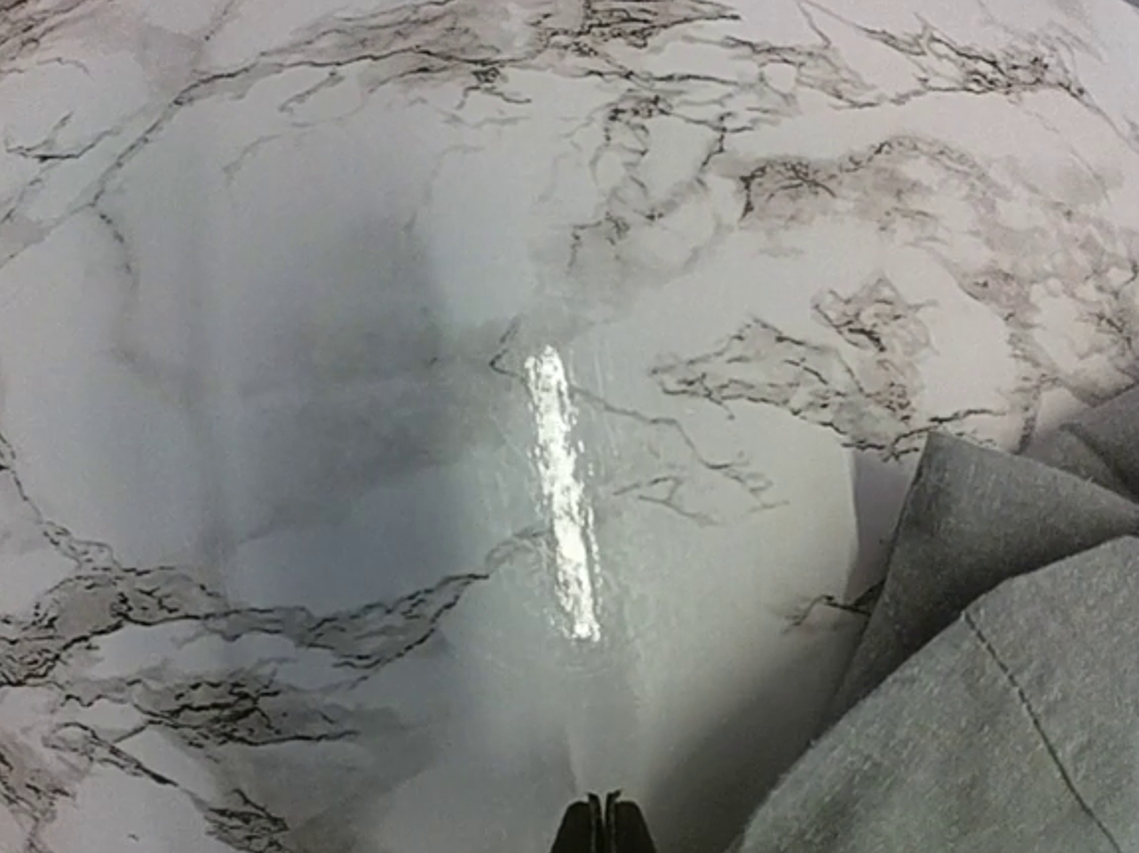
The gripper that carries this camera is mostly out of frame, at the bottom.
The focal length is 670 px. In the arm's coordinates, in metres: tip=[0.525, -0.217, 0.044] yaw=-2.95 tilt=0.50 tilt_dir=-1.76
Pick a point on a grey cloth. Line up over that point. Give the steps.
Grey cloth: at (1011, 786)
Going straight down, the gripper lands at: (571, 755)
Offset right in the image: about 0.088 m
Offset up in the image: about -0.011 m
Image right, in the arm's axes = (cos(yaw), sin(yaw)) = (cos(-2.95), sin(-2.95)) = (-0.982, -0.190)
Image up, in the arm's axes = (-sin(yaw), cos(yaw)) = (0.190, -0.982)
Move = offset right * image right + offset up * image up = 0.088 * (-0.982, -0.190) + (-0.011) * (0.190, -0.982) = (-0.089, -0.006) m
New position = tip + move = (0.525, -0.217) + (-0.089, -0.006) = (0.436, -0.223) m
Length of the move = sqrt((-0.089)^2 + (-0.006)^2) = 0.089 m
Already lined up (within 0.02 m)? 0.089 >= 0.02, so no
